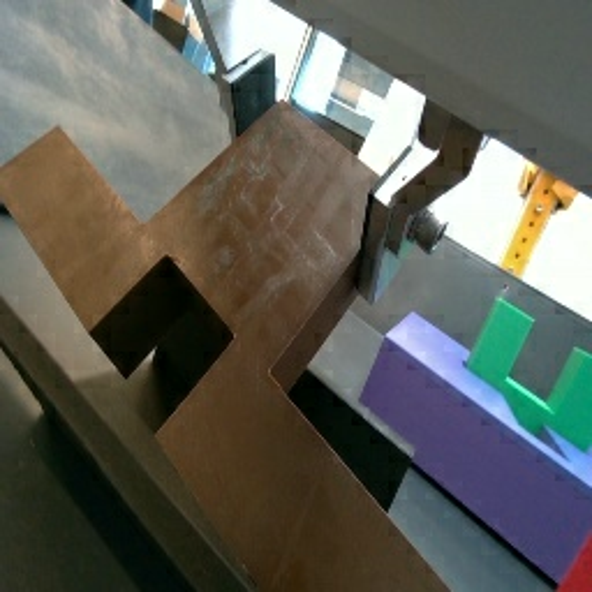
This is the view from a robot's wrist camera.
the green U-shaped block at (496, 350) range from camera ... 31.6 centimetres
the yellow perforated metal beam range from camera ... 53.5 centimetres
